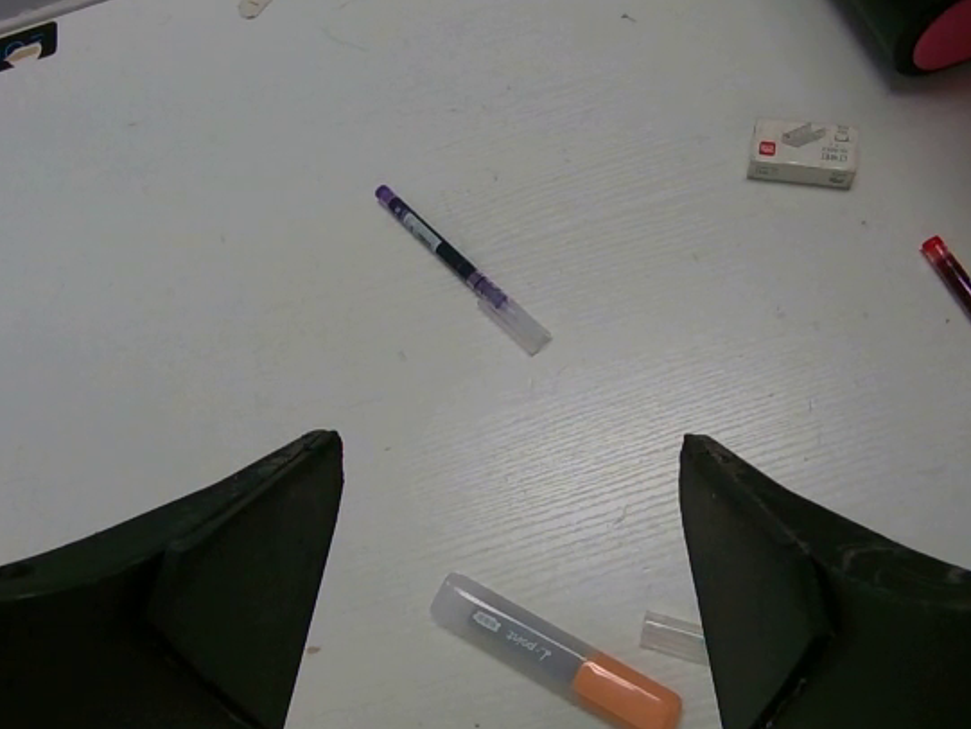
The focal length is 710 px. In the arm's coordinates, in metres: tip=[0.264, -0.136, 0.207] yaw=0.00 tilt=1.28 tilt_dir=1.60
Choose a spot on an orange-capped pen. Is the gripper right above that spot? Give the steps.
Orange-capped pen: pixel (532, 645)
Where the gripper would land: (567, 568)
Gap right in the picture ≈ -0.016 m
Gap up in the picture ≈ -0.034 m
Picture right, in the arm's axes = (cos(yaw), sin(yaw)) = (cos(0.00), sin(0.00)) = (1.000, 0.000)
Picture up, in the arm's axes = (-sin(yaw), cos(yaw)) = (0.000, 1.000)
Move = gap right * picture right + gap up * picture up = -0.016 * (1.000, 0.000) + (-0.034) * (0.000, 1.000) = (-0.016, -0.034) m
Target = tip + move = (0.264, -0.136) + (-0.016, -0.034) = (0.248, -0.170) m
Length of the move = sqrt((-0.016)^2 + (-0.034)^2) = 0.038 m
Lined up (within 0.02 m)? 0.038 >= 0.02, so no
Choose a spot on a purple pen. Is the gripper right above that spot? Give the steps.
Purple pen: pixel (532, 336)
Where the gripper would land: (567, 568)
Gap right in the picture ≈ -0.017 m
Gap up in the picture ≈ 0.120 m
Picture right, in the arm's axes = (cos(yaw), sin(yaw)) = (cos(0.00), sin(0.00)) = (1.000, 0.000)
Picture up, in the arm's axes = (-sin(yaw), cos(yaw)) = (0.000, 1.000)
Move = gap right * picture right + gap up * picture up = -0.017 * (1.000, 0.000) + 0.120 * (0.000, 1.000) = (-0.017, 0.120) m
Target = tip + move = (0.264, -0.136) + (-0.017, 0.120) = (0.247, -0.016) m
Length of the move = sqrt((-0.017)^2 + 0.120^2) = 0.121 m
Lined up (within 0.02 m)? 0.121 >= 0.02, so no
